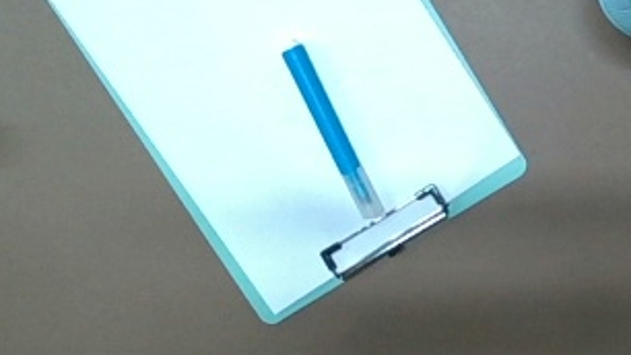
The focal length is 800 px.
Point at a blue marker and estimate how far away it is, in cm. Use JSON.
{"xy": [297, 58], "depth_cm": 53.5}
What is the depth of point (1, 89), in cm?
55.8
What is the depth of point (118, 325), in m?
0.584
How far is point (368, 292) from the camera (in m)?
0.576
